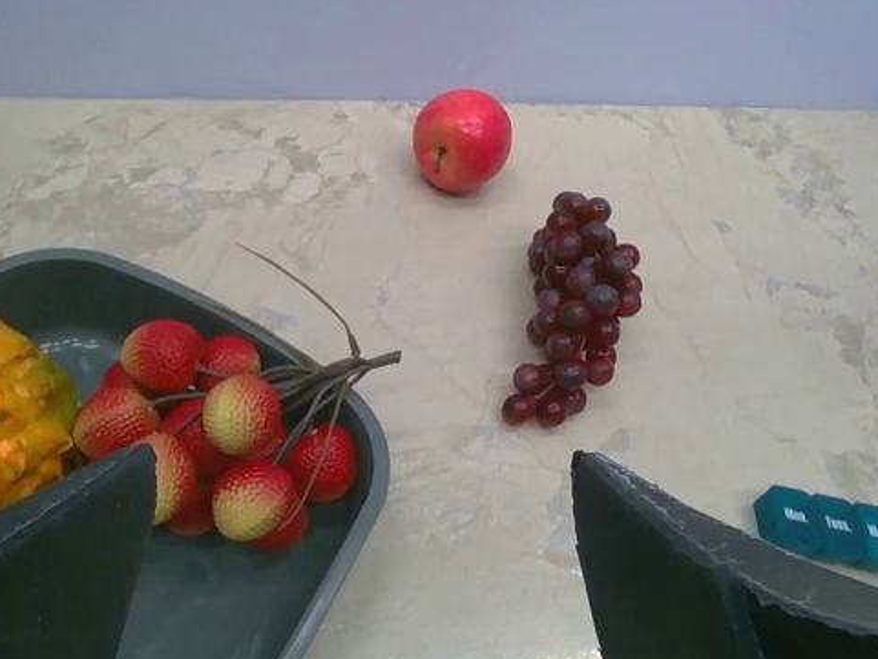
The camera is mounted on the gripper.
**side-to-side offset of the round red apple from fingertips**
Best guess: 0.060 m right.

**how far is the dark green plastic tray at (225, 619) away from the gripper tips**
Roughly 0.249 m.

**After a 0.7 m push forward along its pointing axis, is the end effector still shy of the round red apple?**
no

